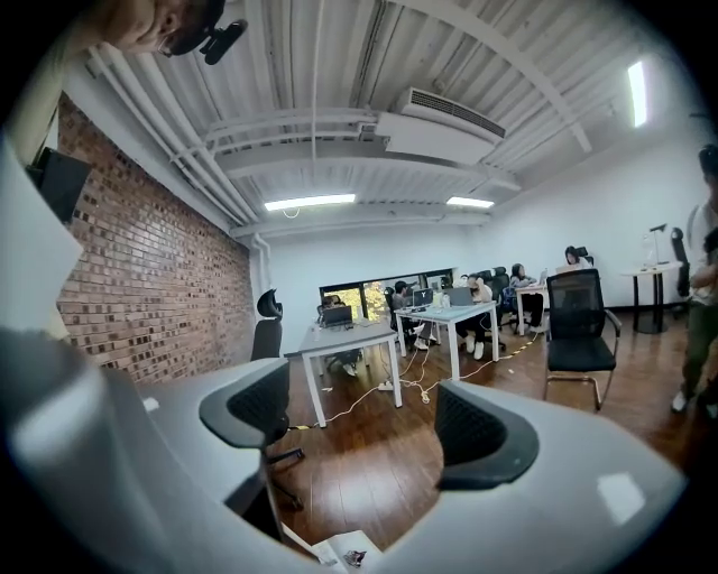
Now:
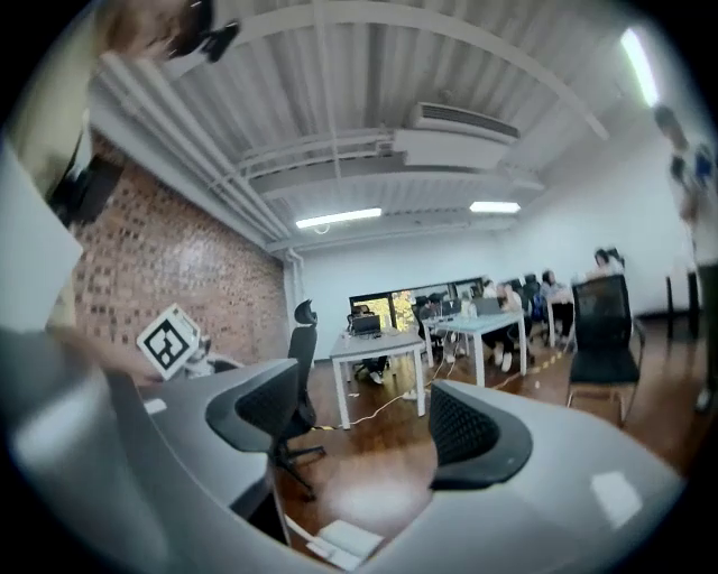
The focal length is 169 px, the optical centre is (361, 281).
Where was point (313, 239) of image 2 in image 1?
[282, 224]
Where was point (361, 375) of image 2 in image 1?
[334, 367]
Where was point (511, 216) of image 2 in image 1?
[484, 213]
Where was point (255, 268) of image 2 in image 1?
[217, 255]
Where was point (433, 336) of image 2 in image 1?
[405, 326]
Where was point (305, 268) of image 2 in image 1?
[272, 256]
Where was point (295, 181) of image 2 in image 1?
[266, 158]
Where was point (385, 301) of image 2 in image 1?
[356, 291]
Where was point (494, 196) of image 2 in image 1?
[470, 192]
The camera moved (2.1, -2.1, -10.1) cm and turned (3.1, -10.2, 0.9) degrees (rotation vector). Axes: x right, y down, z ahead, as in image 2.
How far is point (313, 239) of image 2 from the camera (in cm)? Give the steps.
Same point in image 1: (282, 224)
Lens distortion: small
With the camera's turn undone = (282, 224) rotated by (-3.1, 10.2, -0.9) degrees = (316, 238)
Shift in x = 316 - 313 = 3 px, too small to triangulate
Estimated depth ≈ 285.3 cm
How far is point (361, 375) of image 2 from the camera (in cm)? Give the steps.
Same point in image 1: (334, 367)
Lens distortion: small
With the camera's turn undone = (334, 367) rotated by (-3.1, 10.2, -0.9) degrees = (365, 378)
Shift in x = 365 - 361 = 4 px, too small to triangulate
Estimated depth ≈ 250.8 cm
